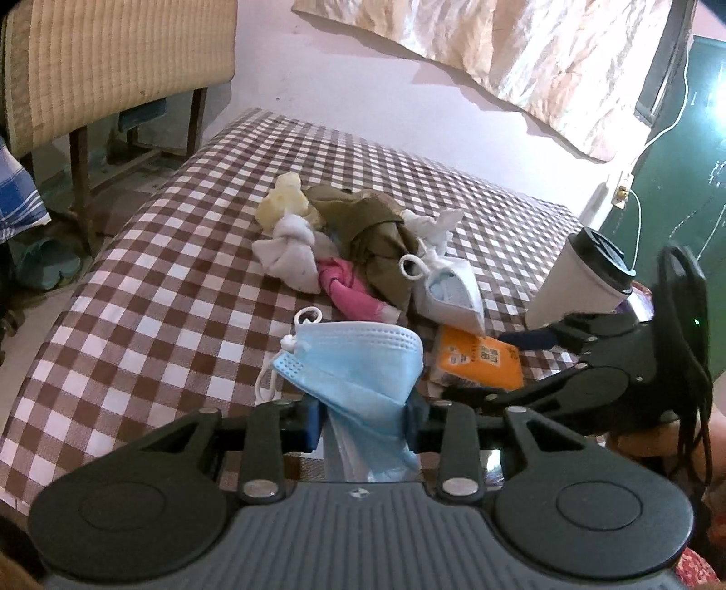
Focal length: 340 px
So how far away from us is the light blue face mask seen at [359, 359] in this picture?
13.2 centimetres.
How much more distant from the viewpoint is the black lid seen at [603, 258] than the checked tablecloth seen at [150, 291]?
3.2 centimetres.
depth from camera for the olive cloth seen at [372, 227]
24.4 centimetres.
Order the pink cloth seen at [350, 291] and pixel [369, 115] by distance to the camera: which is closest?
The pink cloth seen at [350, 291].
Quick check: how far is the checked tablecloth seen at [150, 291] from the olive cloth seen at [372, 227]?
16.7 centimetres.
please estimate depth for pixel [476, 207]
51.3 centimetres.
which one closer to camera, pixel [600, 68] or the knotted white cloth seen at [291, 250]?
The knotted white cloth seen at [291, 250].
